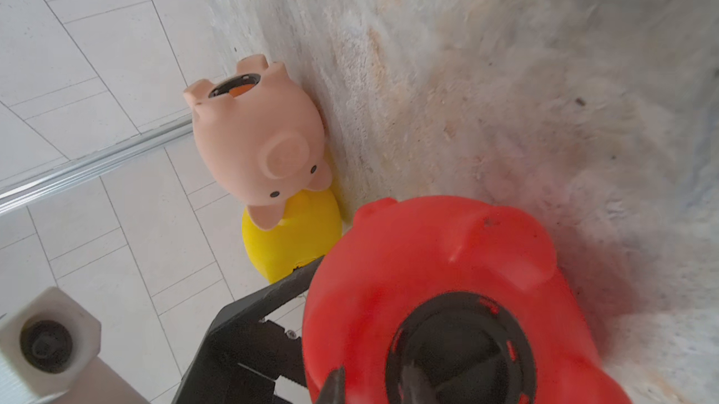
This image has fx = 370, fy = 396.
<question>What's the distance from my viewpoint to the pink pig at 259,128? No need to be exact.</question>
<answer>I'd estimate 11 in.</answer>
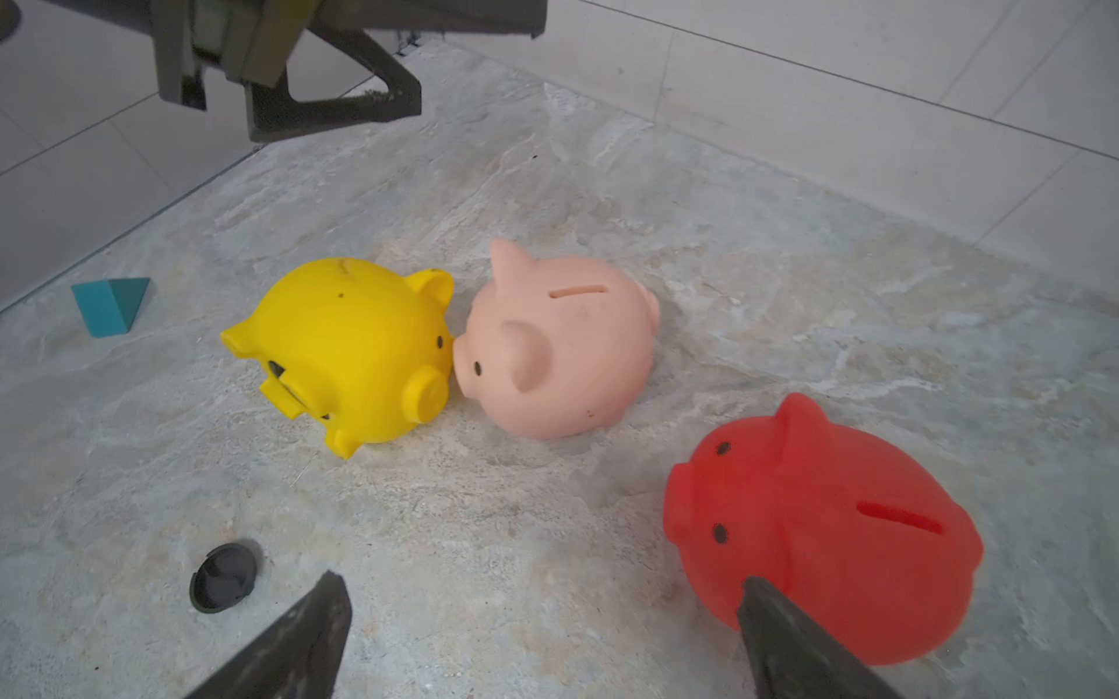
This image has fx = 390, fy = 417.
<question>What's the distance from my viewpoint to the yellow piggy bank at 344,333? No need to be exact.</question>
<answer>I'd estimate 8 in.</answer>
